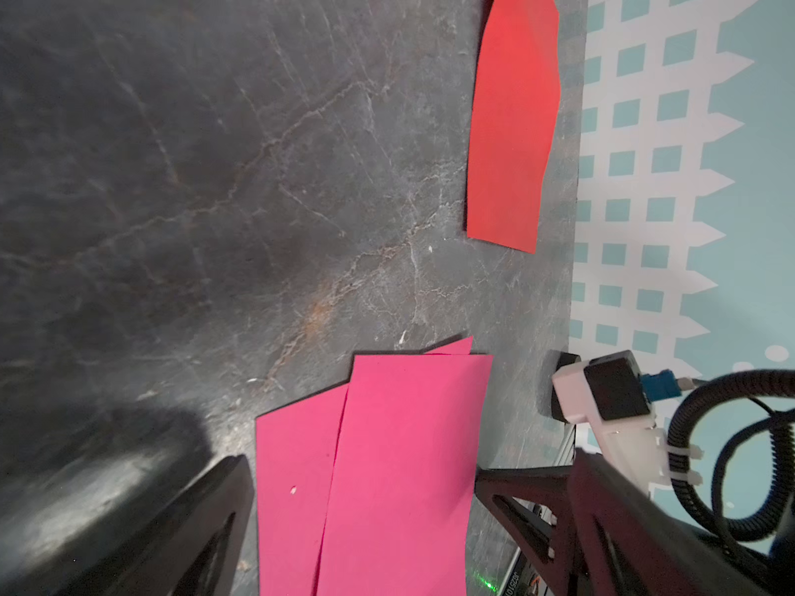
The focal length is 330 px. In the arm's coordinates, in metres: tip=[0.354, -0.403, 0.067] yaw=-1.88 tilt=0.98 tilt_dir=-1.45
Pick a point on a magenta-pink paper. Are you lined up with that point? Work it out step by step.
Magenta-pink paper: pixel (405, 466)
Where the gripper would land if it went straight down: (299, 425)
Offset right in the image: about 0.065 m
Offset up in the image: about -0.050 m
Image right, in the arm's axes = (cos(yaw), sin(yaw)) = (cos(-1.88), sin(-1.88)) = (-0.304, -0.953)
Image up, in the arm's axes = (-sin(yaw), cos(yaw)) = (0.953, -0.304)
Move = offset right * image right + offset up * image up = 0.065 * (-0.304, -0.953) + (-0.050) * (0.953, -0.304) = (-0.067, -0.047) m
Target = tip + move = (0.354, -0.403) + (-0.067, -0.047) = (0.287, -0.450) m
Length of the move = sqrt((-0.067)^2 + (-0.047)^2) = 0.082 m
Lined up (within 0.02 m)? 0.082 >= 0.02, so no
